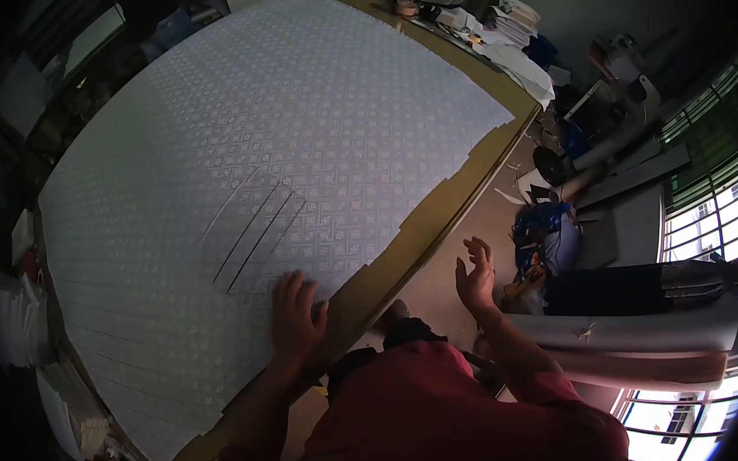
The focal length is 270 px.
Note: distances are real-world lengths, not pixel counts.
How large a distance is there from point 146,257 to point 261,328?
13.11 inches

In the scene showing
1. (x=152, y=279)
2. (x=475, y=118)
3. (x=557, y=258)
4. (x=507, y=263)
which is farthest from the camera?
(x=507, y=263)

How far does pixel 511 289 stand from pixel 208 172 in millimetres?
1706

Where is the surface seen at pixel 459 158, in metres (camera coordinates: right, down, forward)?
(0.228, -0.182, 0.632)

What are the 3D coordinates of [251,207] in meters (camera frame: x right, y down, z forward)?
(-0.251, -0.047, 0.531)

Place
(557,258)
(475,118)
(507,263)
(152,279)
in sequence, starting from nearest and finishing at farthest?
1. (152,279)
2. (475,118)
3. (557,258)
4. (507,263)

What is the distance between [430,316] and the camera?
52.90 inches

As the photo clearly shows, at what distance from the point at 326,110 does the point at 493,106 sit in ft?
1.728

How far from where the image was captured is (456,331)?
1.355 meters

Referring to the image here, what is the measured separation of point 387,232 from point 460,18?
3.504 feet

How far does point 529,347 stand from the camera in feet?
1.140

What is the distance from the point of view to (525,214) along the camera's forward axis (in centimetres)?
165.5

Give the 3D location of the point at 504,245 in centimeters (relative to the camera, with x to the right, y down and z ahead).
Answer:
(89.6, 11.0, 160.3)

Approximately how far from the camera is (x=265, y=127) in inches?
23.25

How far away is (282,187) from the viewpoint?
55.2 centimetres

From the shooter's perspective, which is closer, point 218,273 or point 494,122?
point 218,273

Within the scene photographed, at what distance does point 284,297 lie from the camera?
45.4 cm

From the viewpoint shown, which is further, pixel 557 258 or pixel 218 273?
pixel 557 258

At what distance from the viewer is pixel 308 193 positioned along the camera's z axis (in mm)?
555

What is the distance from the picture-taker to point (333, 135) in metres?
0.605

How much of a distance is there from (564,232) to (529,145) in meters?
0.966

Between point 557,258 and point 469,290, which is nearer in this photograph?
point 469,290

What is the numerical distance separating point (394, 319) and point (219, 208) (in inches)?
40.42
